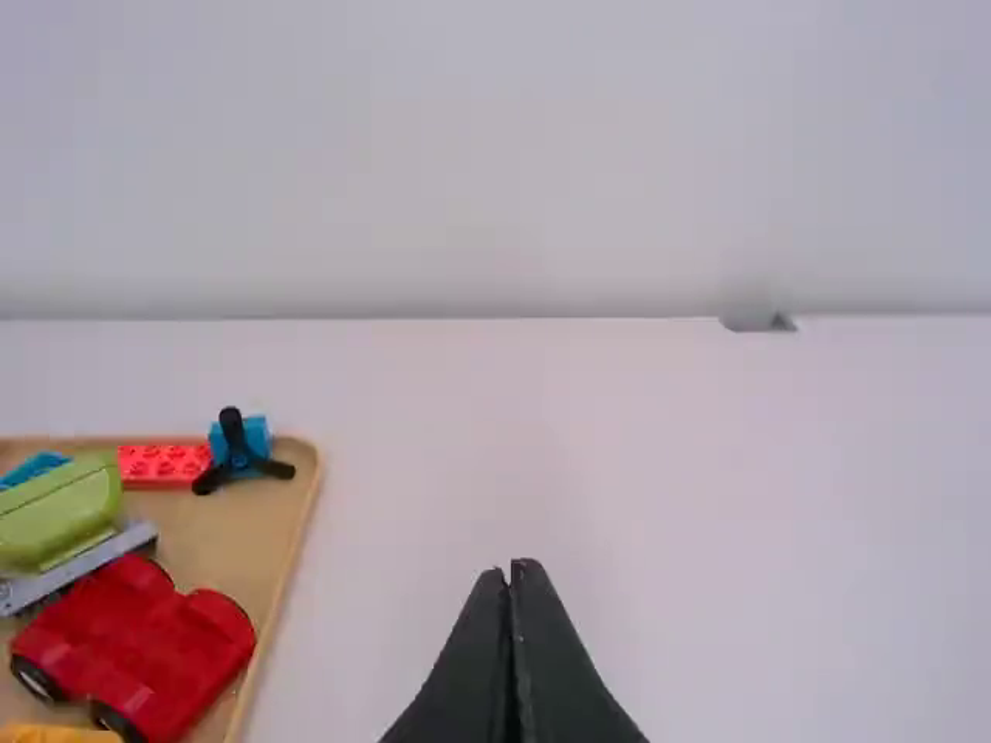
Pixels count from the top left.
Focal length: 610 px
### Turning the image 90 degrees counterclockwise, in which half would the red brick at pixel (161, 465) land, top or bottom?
bottom

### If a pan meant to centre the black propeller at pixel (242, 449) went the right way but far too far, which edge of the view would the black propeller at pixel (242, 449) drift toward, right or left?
right

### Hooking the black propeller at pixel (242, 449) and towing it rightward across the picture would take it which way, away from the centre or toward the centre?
toward the centre

